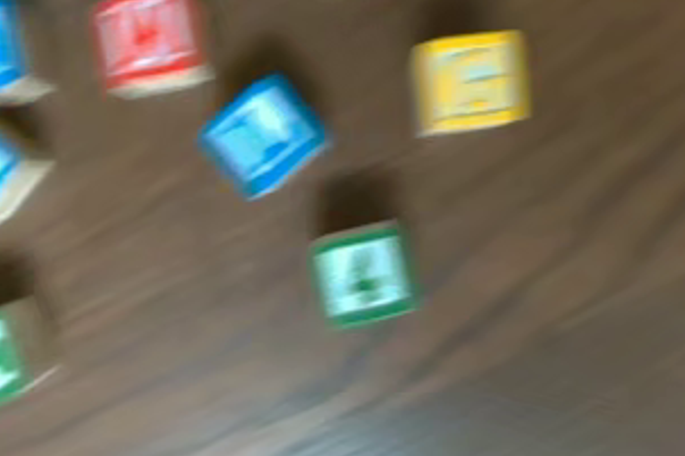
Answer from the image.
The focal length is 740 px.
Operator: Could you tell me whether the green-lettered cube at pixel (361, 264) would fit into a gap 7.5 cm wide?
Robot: yes
